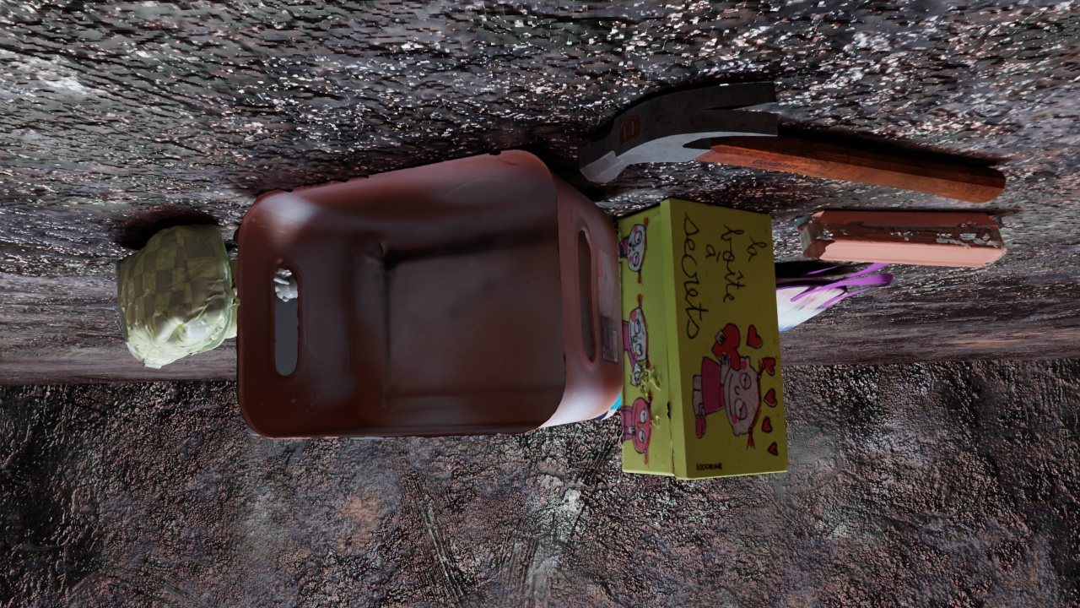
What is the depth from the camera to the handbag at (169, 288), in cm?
69.8
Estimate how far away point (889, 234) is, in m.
0.648
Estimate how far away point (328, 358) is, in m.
1.030
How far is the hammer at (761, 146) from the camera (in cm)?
48.8
